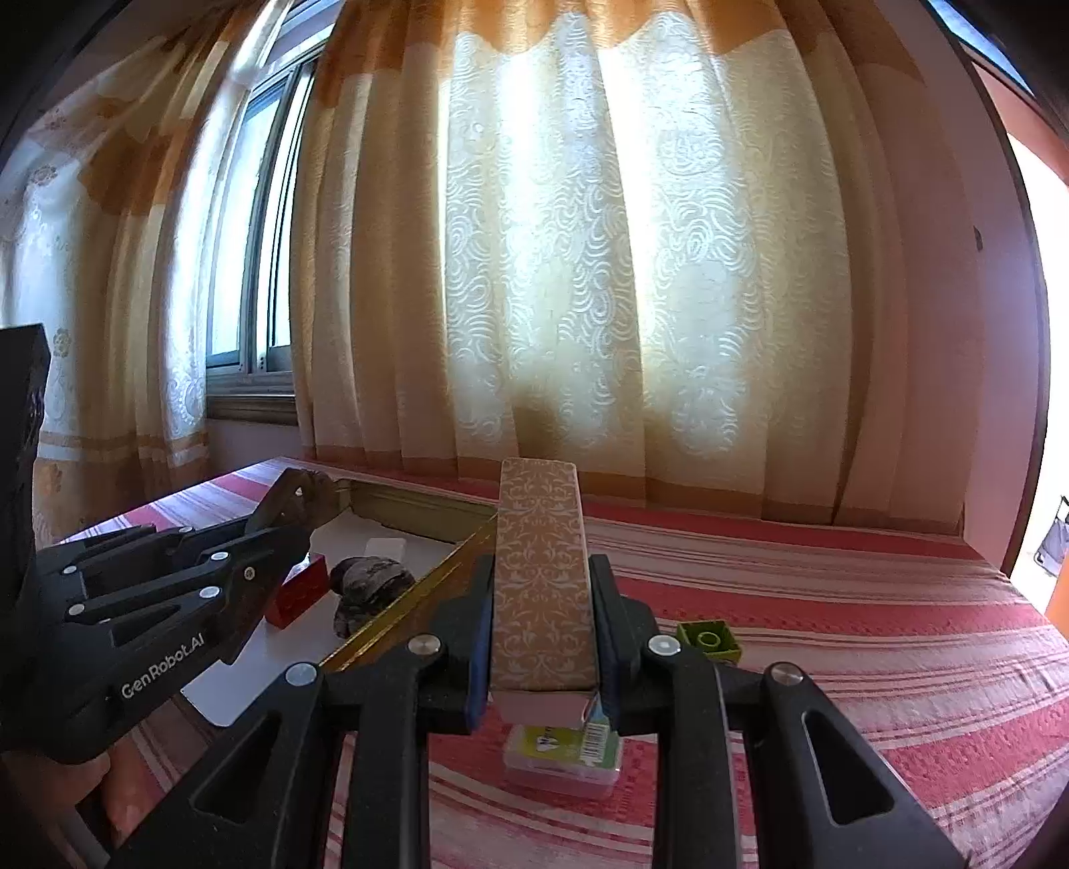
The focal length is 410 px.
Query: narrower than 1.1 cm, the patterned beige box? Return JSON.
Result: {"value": false}
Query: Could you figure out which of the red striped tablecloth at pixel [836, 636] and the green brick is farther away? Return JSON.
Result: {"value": "red striped tablecloth"}
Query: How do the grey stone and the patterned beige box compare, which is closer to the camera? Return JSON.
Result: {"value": "patterned beige box"}
